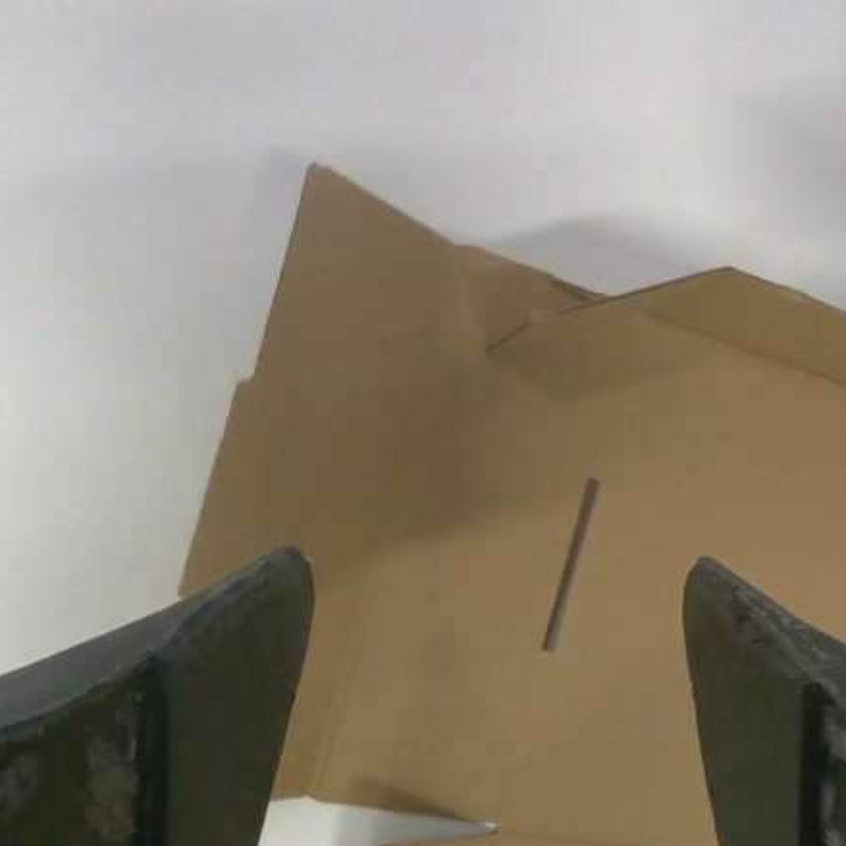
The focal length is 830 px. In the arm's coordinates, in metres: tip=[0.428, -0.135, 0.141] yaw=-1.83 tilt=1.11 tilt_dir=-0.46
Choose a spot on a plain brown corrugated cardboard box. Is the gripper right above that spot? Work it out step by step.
Plain brown corrugated cardboard box: at (800, 448)
Going straight down, the gripper lands at: (363, 589)
Gap right in the image ≈ 0.164 m
Gap up in the image ≈ 0.058 m
Image right, in the arm's axes = (cos(yaw), sin(yaw)) = (cos(-1.83), sin(-1.83)) = (-0.256, -0.967)
Image up, in the arm's axes = (-sin(yaw), cos(yaw)) = (0.967, -0.256)
Move = gap right × image right + gap up × image up = 0.164 × (-0.256, -0.967) + 0.058 × (0.967, -0.256) = (0.014, -0.173) m
Goal = tip + move = (0.428, -0.135) + (0.014, -0.173) = (0.442, -0.308) m
Length of the move = √(0.014² + (-0.173)²) = 0.174 m
Lined up (within 0.02 m)? 0.174 ≥ 0.02, so no
